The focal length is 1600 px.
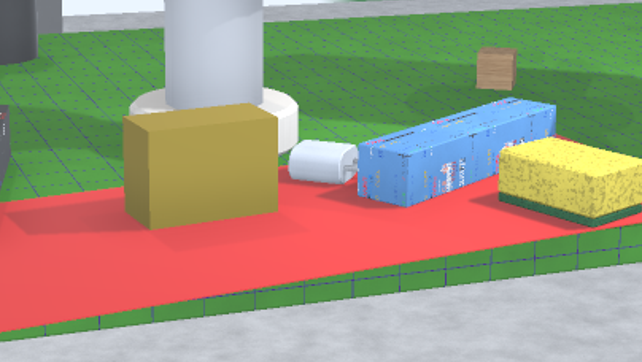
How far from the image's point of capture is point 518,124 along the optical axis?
1187mm

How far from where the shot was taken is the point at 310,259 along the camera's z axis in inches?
38.94

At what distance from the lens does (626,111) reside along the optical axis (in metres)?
1.373

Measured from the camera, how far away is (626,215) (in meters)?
1.074

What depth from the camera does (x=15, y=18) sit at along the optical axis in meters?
1.531

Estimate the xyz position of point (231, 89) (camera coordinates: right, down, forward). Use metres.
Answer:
(-0.067, -0.069, 1.209)

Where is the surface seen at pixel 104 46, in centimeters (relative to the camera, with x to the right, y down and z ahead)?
(-21.8, -13.5, 162.5)

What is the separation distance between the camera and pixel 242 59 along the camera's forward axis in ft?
3.963

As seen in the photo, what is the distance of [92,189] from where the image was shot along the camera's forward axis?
113.5 centimetres

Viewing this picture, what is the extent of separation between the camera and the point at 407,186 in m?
1.090

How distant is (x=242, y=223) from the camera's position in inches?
41.72
